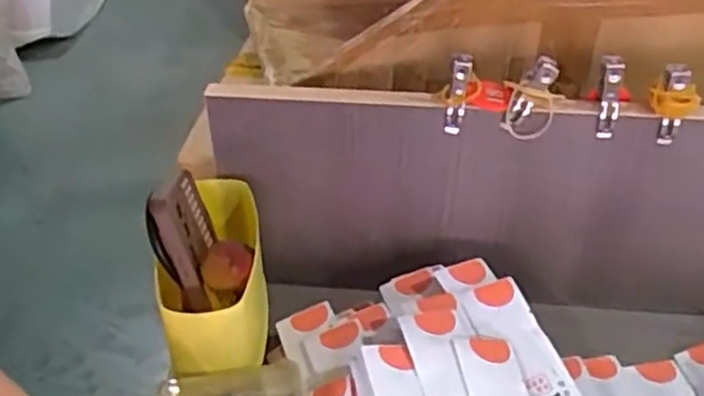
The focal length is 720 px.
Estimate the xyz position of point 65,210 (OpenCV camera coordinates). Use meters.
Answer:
(-0.780, 0.035, 1.967)

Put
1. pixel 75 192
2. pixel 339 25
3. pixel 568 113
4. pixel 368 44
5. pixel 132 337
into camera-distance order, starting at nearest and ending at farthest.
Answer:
pixel 568 113, pixel 368 44, pixel 339 25, pixel 132 337, pixel 75 192

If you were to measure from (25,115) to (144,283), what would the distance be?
0.905 m

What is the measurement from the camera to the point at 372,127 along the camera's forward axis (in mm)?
564

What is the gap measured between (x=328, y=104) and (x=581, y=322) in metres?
0.311

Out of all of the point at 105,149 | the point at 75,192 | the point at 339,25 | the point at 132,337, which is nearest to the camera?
the point at 339,25

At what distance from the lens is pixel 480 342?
0.520 meters

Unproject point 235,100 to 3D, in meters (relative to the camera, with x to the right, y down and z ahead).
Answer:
(-0.090, -0.075, 0.558)

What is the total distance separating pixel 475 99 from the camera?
53.7 cm

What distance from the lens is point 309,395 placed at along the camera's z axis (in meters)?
0.528

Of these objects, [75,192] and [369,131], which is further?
[75,192]

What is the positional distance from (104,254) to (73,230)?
0.439ft

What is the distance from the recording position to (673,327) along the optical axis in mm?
643

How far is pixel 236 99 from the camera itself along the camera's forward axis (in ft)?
1.826

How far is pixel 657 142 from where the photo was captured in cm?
54.4

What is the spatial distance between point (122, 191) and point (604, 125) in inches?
66.04

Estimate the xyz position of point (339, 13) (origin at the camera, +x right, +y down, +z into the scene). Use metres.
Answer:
(-0.017, -0.241, 0.946)

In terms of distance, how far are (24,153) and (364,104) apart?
6.112ft

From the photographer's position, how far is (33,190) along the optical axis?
201.5 centimetres

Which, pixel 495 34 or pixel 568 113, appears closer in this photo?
pixel 568 113

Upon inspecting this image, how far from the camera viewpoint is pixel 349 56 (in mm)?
591

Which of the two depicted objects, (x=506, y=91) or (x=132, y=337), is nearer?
(x=506, y=91)

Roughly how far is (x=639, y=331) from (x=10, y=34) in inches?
89.39
